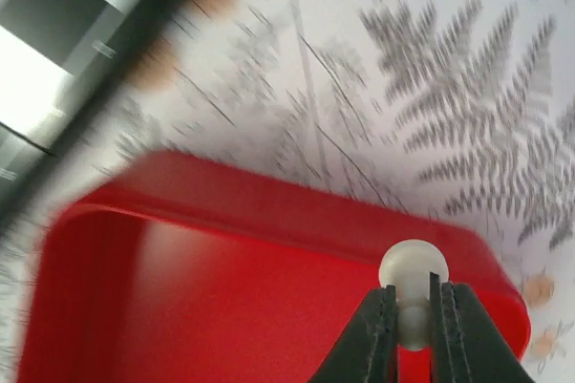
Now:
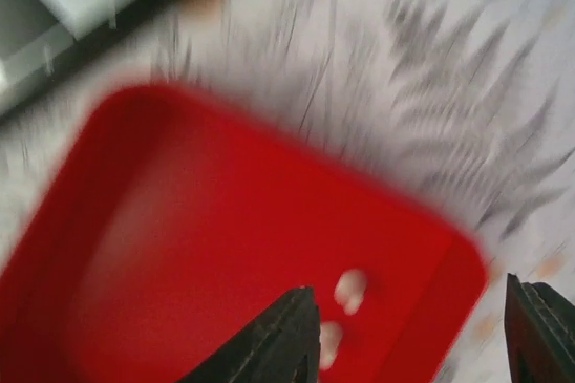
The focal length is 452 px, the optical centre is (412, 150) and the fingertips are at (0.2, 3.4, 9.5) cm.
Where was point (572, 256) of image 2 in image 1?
out of view
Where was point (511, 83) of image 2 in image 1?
[536, 70]
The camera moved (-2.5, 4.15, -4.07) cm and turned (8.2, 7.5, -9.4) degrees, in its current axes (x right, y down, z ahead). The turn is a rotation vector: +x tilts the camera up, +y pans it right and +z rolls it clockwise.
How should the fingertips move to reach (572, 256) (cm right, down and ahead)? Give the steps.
In image 1: out of view, so can't triangulate
Depth by eye ≈ 29.4 cm
Right of the camera = (x - centre x) · depth / focal length = (572 - 412) · 29.4 / 452 = 10.4 cm
Down from the camera = (y - centre y) · depth / focal length = (256 - 150) · 29.4 / 452 = 6.9 cm
From the fingertips = (right, down, depth) - fingertips = (10.4, 6.9, 29.4) - (0.2, 3.4, 9.5) = (10.2, 3.5, 19.9) cm
Would closing now pinch that exact spot? no
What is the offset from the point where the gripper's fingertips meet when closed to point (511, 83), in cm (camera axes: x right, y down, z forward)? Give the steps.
In image 1: (536, 70)
Lens distortion: small
With the camera's turn undone = (536, 70) rotated by (-8.2, -7.5, 9.4) degrees = (479, 152)
Parallax in y = 152 - 83 = 69 px
Pixels from centre = 152 - 150 = 2 px
Depth = (focal length · move down - pixels from centre · move ahead) / parallax = (452 · 4.15 - 2 · (-4.07)) / 69 = (1875.8 - (-8.14)) / 69 = 1883.94 / 69 = 27.3 cm
Right of the camera = (x - centre x) · depth / focal length = (511 - 412) · 27.3 / 452 = 6.0 cm
Down from the camera = (y - centre y) · depth / focal length = (83 - 150) · 27.3 / 452 = -4.0 cm
From the fingertips = (right, down, depth) - fingertips = (6.0, -4.0, 27.3) - (0.2, 3.4, 9.5) = (5.8, -7.4, 17.8) cm
Would closing now pinch that exact spot? no
